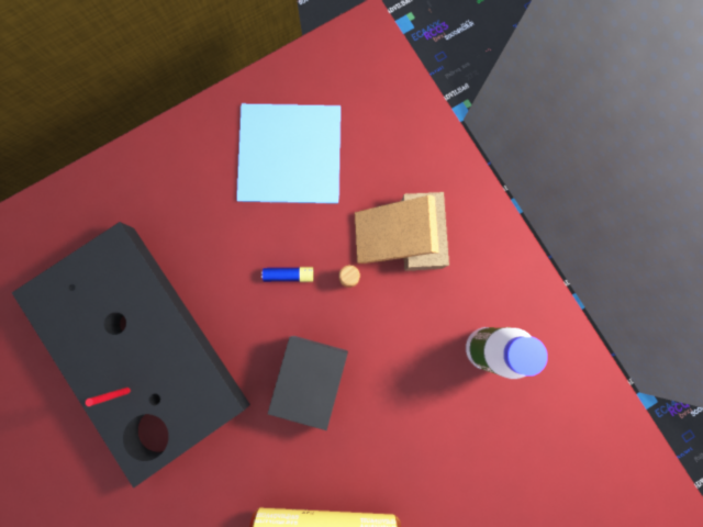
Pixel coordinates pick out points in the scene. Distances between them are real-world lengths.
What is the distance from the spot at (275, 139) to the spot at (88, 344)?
27 cm.

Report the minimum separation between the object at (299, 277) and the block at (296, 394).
5 cm.

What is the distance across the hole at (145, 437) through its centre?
4 cm.

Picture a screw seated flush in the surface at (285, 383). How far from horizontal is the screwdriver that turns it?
90°.

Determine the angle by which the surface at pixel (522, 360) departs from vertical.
90°.

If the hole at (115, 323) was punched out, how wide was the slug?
2 cm.

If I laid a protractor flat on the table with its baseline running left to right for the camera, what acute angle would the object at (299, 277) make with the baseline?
0°.

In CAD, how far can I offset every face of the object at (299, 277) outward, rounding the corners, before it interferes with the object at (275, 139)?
7 cm.

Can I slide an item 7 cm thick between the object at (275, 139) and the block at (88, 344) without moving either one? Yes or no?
Yes.

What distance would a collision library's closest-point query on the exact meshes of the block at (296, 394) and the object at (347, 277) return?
6 cm.

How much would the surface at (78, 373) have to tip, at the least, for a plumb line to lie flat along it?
90°.

